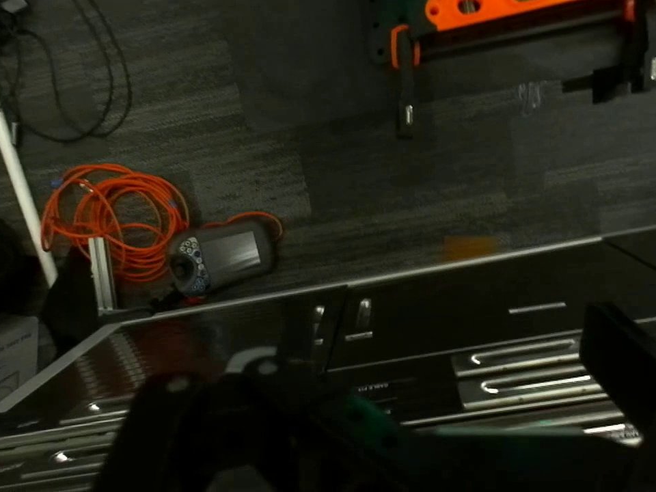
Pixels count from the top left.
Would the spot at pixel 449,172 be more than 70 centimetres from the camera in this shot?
Yes.
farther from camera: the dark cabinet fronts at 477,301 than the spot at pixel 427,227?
No.
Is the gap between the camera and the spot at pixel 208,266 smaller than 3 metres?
Yes.
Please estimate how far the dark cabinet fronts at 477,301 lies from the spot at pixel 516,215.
The distance is about 47.4 centimetres.
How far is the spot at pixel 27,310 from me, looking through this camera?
Approximately 150.3 centimetres.
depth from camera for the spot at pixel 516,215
124.8 centimetres or so.
